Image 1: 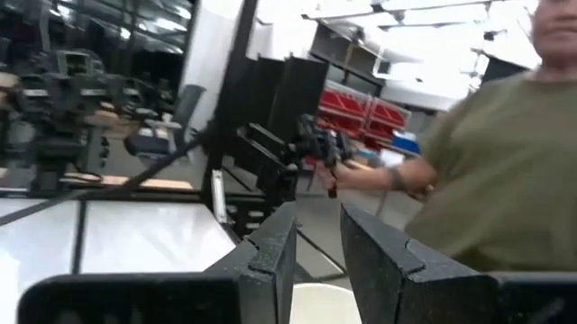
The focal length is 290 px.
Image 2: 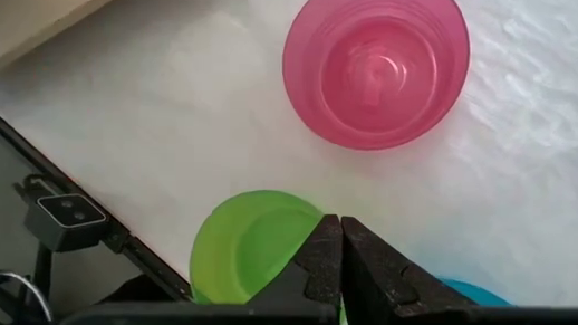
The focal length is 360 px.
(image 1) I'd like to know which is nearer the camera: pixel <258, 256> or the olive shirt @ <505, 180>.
pixel <258, 256>
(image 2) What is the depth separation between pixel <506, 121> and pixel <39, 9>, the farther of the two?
7.6 centimetres
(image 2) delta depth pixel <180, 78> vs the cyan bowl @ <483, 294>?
9.1 centimetres
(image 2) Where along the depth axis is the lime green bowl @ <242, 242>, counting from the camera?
30.4 centimetres
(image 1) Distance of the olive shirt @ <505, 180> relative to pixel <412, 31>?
485.9 centimetres
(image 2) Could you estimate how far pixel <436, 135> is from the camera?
27.0 centimetres
